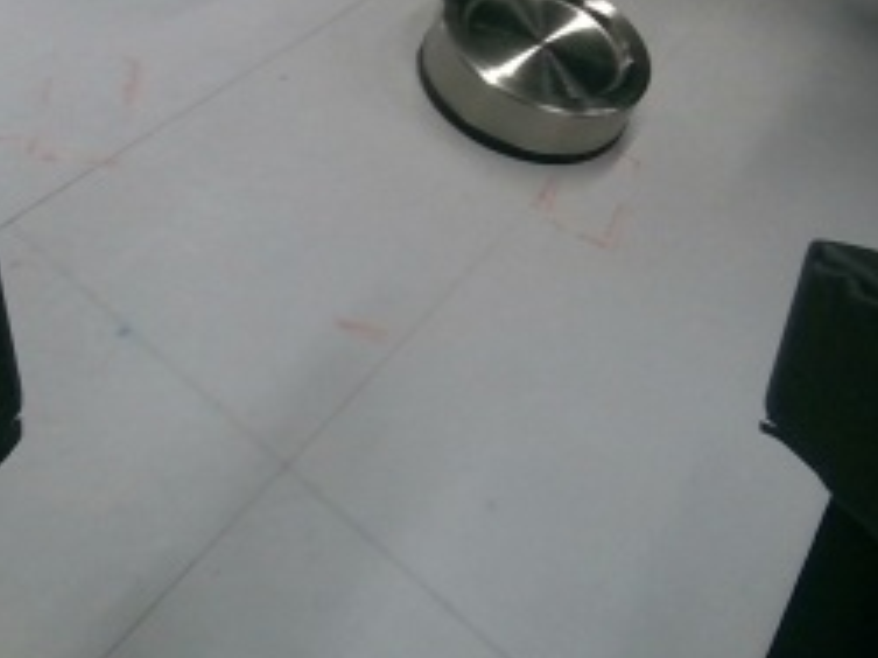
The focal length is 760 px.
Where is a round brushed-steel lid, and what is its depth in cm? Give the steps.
Pixel: (533, 57)
Edge pixels: (436, 22), (631, 108)
Size in pixels = sqrt((631 - 436)^2 + (108 - 22)^2) = 213 px
Physical size ≈ 6.6 cm
Distance from the camera = focal length * physical size / size in pixels = 760 * 6.6 / 213 = 23.5 cm
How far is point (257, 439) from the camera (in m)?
0.172
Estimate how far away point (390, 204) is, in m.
0.217
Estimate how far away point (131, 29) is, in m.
0.233
